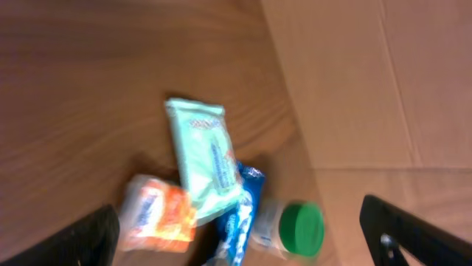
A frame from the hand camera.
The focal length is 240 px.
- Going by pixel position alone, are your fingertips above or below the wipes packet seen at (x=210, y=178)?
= below
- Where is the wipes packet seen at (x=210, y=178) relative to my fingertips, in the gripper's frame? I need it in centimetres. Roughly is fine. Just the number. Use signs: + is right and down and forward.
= (-3, 9, 15)
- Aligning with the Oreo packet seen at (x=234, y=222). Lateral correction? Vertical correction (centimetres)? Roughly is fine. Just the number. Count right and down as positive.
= (0, 14)
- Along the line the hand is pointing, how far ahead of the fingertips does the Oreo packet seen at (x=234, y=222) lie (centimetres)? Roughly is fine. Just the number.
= 14
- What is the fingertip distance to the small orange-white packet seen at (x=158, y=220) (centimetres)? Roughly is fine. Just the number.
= 16
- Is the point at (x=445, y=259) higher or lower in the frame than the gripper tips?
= lower
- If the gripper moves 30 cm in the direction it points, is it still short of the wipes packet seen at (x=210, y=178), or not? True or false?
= false
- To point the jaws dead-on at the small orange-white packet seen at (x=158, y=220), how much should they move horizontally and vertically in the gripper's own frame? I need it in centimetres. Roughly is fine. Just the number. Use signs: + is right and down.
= (-7, 10)
